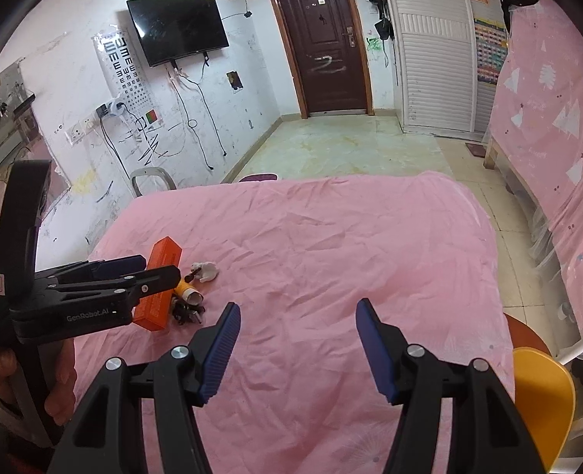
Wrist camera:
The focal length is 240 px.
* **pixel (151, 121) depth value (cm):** 108.4
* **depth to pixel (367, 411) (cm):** 10.9
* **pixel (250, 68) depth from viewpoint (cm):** 200.7
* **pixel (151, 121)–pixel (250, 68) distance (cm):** 148.2
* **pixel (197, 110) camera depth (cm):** 144.4
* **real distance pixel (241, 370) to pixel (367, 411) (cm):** 9.1
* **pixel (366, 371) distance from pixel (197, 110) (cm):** 180.8
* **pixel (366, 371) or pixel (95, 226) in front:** pixel (366, 371)
